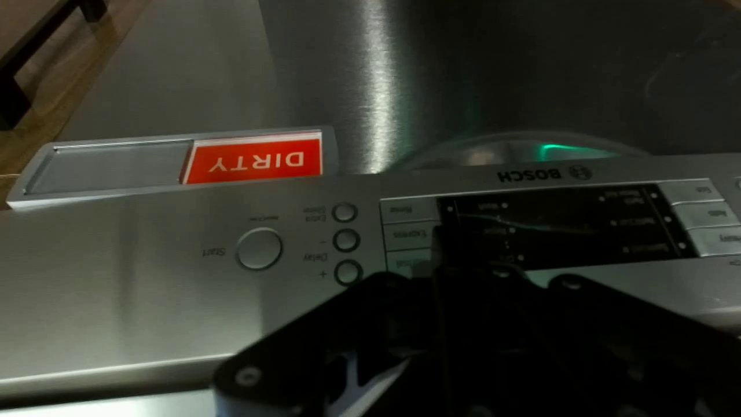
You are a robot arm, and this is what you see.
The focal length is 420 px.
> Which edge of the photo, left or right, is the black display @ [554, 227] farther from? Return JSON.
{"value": "left"}
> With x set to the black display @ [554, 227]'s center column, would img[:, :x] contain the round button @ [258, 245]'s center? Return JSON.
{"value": "yes"}
